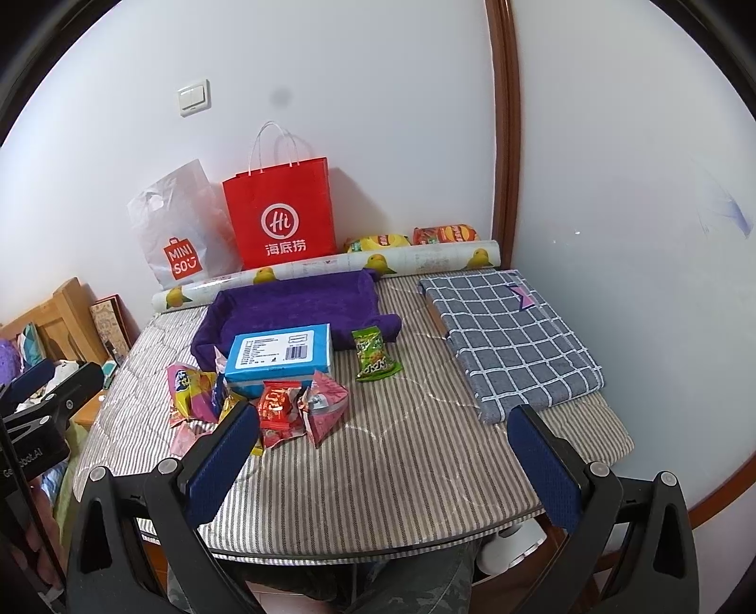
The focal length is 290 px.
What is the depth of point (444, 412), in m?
0.361
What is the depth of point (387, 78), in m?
0.519
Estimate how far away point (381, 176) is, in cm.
67.2
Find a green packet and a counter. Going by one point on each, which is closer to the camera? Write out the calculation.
Green packet: pixel (373, 354), depth ≈ 39.8 cm
Counter: pixel (378, 473), depth ≈ 30.0 cm
Comparison: 30.0 < 39.8
Answer: counter
